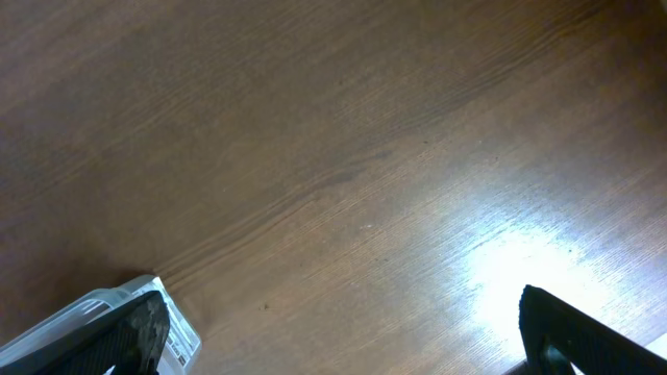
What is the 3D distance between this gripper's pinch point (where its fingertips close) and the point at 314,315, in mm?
331

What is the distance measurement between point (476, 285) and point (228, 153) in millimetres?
337

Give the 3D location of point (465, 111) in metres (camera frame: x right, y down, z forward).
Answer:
(0.161, -0.089, 0.402)

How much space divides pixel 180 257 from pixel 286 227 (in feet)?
0.418

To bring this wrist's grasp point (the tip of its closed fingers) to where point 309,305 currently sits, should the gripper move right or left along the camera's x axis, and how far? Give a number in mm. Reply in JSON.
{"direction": "left", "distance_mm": 25}

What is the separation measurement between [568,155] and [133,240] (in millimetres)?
528

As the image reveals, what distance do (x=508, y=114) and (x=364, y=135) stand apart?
6.94 inches

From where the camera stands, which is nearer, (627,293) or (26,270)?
(26,270)

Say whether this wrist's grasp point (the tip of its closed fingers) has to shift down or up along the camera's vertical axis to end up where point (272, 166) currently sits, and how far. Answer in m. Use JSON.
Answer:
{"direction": "up", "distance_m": 0.058}

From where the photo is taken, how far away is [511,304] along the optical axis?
1.357 feet

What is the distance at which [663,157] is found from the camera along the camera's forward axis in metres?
0.415

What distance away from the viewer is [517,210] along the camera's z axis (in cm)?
40.9

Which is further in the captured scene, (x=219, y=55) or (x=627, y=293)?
(x=627, y=293)

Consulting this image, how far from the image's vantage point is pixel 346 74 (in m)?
0.393

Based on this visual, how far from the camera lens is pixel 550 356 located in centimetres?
7.4

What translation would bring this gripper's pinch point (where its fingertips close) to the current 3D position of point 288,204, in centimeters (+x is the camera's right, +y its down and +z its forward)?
(-4.9, -1.3, 30.1)

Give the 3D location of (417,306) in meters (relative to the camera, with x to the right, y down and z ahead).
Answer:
(0.105, 0.146, 0.408)

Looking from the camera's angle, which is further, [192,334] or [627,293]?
[627,293]

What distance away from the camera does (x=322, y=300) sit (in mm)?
403

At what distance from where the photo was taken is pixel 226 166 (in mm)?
391

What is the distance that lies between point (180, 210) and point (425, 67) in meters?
0.332

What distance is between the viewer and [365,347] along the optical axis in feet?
1.336

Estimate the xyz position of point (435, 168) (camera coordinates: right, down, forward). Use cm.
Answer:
(12.5, -2.2, 40.2)

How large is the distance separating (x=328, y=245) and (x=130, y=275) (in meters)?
0.233

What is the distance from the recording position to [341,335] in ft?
1.331
